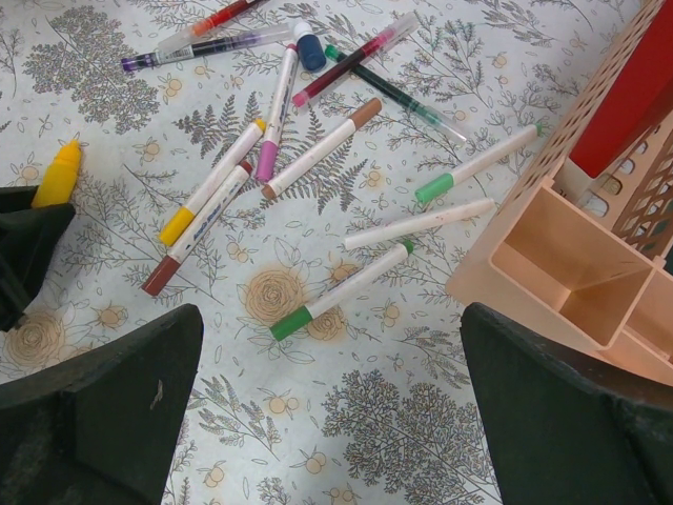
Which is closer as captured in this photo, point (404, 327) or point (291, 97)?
point (404, 327)

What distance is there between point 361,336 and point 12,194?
26.1 centimetres

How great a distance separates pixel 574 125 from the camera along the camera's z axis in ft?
1.061

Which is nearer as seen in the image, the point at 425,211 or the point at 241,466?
the point at 241,466

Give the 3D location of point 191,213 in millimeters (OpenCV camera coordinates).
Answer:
(-109, -30, 341)

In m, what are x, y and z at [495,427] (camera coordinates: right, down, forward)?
(0.042, 0.046, 0.118)

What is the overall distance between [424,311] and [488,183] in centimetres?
12.0

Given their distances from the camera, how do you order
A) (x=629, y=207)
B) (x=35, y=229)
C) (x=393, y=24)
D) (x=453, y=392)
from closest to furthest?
1. (x=35, y=229)
2. (x=453, y=392)
3. (x=629, y=207)
4. (x=393, y=24)

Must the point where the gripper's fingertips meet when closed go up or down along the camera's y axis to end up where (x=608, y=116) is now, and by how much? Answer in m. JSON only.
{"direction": "up", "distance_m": 0.090}

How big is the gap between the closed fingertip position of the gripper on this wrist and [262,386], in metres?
0.194

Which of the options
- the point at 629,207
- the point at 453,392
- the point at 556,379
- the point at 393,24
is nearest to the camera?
the point at 556,379

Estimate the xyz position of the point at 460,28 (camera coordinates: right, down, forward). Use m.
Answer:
(0.111, -0.200, 0.408)

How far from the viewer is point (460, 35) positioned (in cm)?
40.6

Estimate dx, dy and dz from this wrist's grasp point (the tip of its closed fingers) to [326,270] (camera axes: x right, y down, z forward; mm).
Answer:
(-6, -6, 196)

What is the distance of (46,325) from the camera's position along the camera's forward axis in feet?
1.056

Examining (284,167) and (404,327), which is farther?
(284,167)

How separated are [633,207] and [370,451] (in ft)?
0.898

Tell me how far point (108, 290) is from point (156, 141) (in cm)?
12.3

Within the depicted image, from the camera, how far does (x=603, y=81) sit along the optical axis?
34.1 cm

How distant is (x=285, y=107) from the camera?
0.372 metres

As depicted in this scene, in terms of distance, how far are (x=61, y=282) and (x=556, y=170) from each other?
0.348 metres

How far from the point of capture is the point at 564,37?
0.414 meters

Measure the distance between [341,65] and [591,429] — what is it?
347mm

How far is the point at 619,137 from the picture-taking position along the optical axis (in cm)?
23.5

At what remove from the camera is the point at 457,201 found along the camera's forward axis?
0.366 metres

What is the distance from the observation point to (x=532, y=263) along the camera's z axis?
354mm

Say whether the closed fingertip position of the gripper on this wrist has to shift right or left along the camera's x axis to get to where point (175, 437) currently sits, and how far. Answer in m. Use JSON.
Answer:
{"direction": "left", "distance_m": 0.043}
